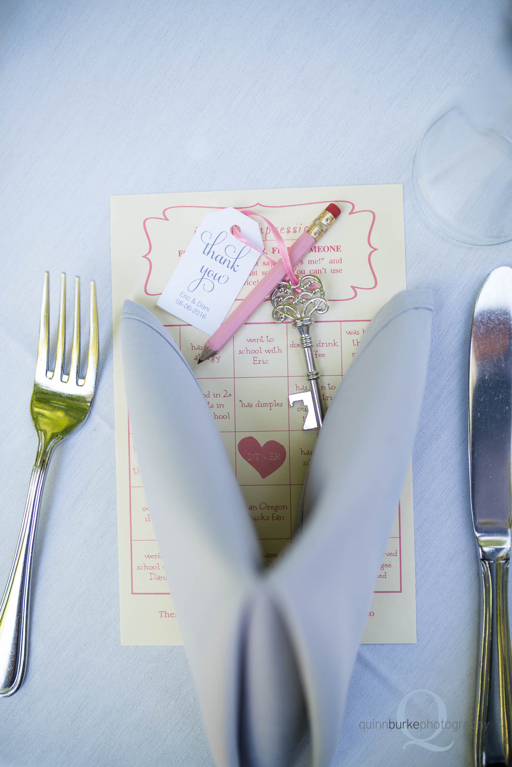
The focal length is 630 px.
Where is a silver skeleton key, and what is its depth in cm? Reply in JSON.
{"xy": [303, 322], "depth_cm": 28.7}
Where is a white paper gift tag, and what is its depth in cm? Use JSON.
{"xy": [212, 269], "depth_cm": 29.6}
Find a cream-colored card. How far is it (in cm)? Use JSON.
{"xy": [258, 378], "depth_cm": 29.5}
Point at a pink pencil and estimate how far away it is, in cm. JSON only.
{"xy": [268, 282], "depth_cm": 29.0}
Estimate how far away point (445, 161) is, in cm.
27.9
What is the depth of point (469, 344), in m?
0.29
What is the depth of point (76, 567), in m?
0.30
